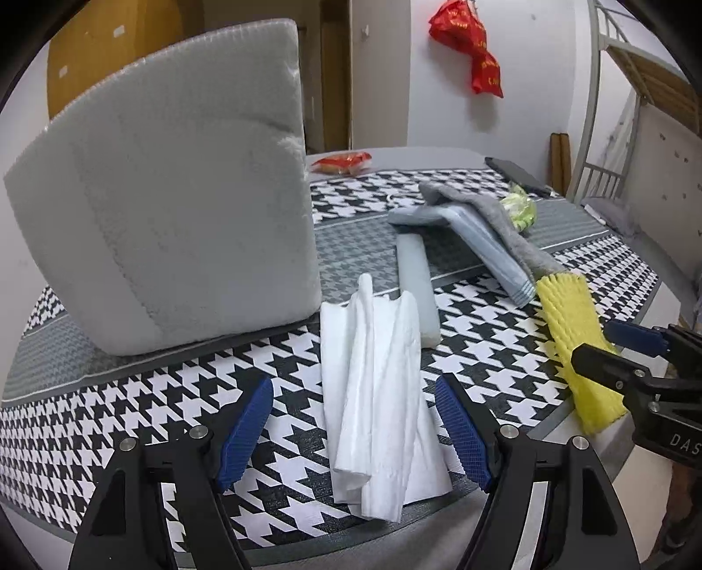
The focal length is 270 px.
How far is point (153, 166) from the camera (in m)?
0.072
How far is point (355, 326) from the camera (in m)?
0.129
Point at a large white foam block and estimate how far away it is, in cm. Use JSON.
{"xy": [162, 204], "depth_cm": 8.4}
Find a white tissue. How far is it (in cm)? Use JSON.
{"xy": [386, 460], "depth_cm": 8.8}
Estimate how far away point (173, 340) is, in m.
0.136
